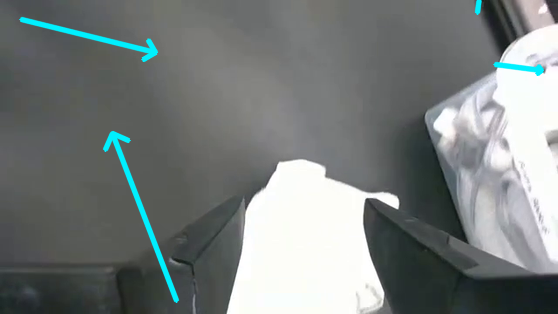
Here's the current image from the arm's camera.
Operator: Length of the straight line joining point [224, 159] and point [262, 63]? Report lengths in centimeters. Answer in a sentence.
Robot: In the real scene, point [224, 159] and point [262, 63] are separated by 12.7 cm, point to point.
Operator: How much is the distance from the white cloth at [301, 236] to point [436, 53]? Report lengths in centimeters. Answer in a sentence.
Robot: The real-world distance between the white cloth at [301, 236] and point [436, 53] is approximately 28.6 cm.
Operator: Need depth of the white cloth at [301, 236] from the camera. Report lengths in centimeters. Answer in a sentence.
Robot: The white cloth at [301, 236] sits 30.8 cm from the camera.
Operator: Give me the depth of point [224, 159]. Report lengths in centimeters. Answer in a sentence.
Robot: Point [224, 159] appears at a camera distance of 33.5 cm.
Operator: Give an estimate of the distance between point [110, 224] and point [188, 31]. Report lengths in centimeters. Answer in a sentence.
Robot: The direct distance between point [110, 224] and point [188, 31] works out to 24.8 cm.
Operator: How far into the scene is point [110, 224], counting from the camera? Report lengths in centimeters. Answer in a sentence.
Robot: Looking through the camera, point [110, 224] is about 32.2 cm away.
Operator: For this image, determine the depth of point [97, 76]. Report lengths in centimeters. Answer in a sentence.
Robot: Along the camera's viewing axis, point [97, 76] is 33.6 cm out.
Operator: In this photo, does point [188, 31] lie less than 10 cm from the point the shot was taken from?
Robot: No.
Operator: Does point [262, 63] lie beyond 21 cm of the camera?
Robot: Yes.
